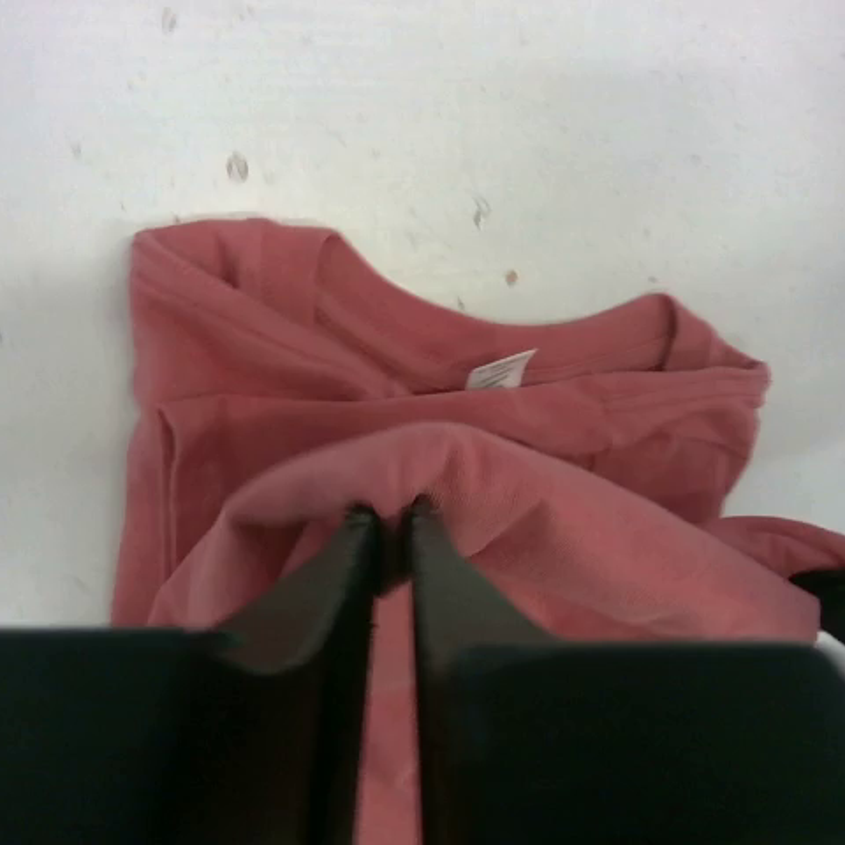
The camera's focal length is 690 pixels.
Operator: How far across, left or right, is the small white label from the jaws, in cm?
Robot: right 3.8 cm
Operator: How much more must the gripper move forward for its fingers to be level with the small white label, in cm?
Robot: 10.5 cm
